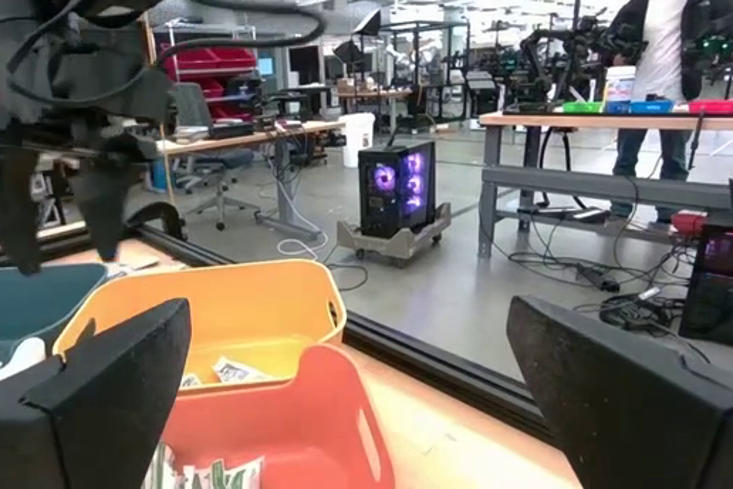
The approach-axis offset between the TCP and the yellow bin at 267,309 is 12 in.
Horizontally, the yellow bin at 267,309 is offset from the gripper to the left.
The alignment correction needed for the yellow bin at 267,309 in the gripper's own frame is 2 in to the left and 7 in down.
